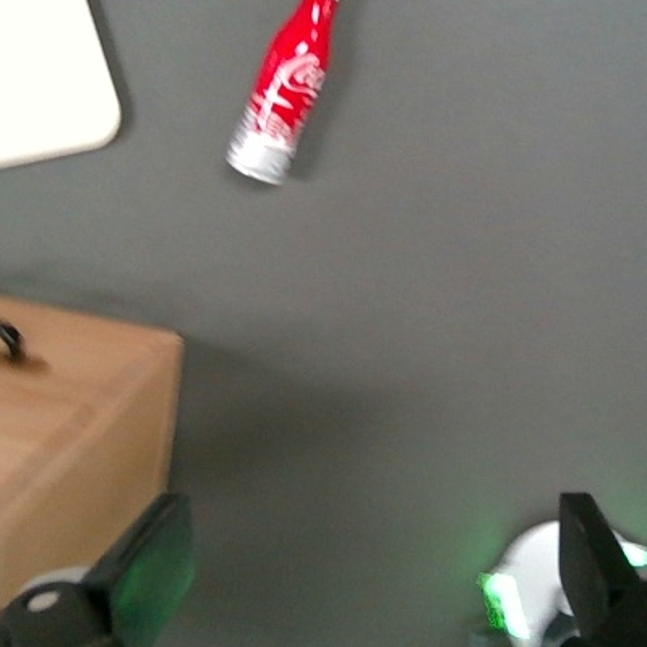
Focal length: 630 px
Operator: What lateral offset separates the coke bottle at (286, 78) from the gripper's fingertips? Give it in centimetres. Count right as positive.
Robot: -9.5
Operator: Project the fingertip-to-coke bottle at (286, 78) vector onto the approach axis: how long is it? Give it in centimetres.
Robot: 39.5
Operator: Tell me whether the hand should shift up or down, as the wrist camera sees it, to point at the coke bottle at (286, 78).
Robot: up
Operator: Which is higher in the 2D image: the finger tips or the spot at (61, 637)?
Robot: the finger tips
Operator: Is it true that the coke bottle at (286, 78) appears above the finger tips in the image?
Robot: yes
